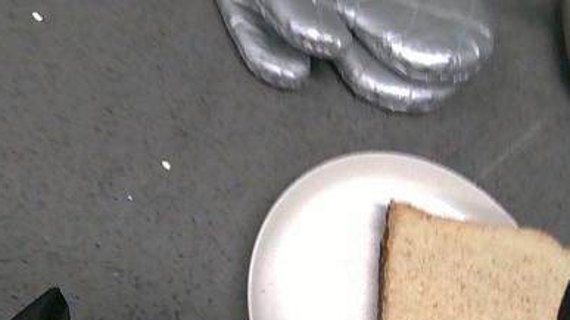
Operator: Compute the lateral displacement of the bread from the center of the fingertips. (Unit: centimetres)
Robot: 11.0 centimeters to the right
